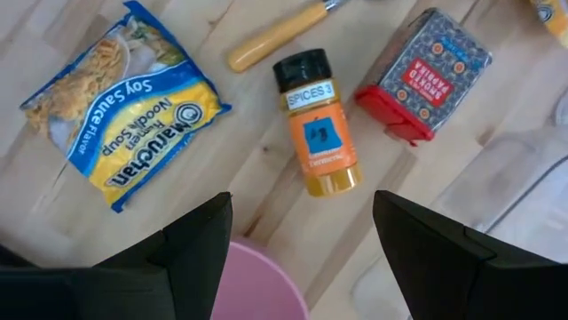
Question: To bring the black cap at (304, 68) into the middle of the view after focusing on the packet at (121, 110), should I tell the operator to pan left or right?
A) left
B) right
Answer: B)

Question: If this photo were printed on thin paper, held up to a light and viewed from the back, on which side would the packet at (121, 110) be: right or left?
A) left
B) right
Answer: B)

